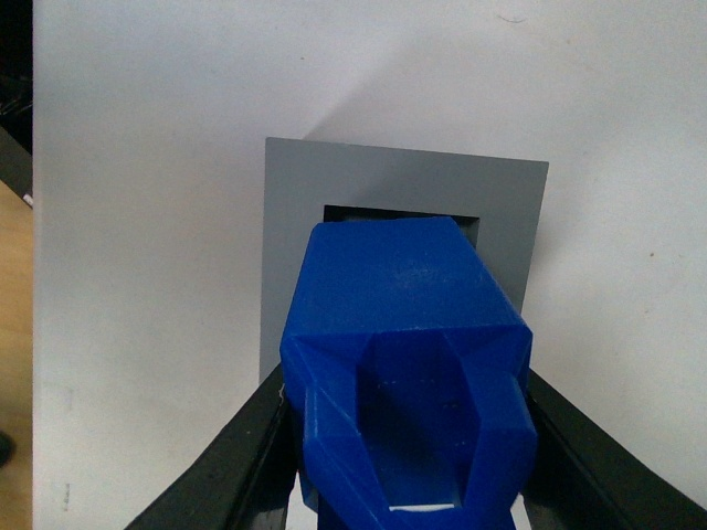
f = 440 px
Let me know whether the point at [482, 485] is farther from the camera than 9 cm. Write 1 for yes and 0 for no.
0
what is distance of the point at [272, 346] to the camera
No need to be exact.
6 in
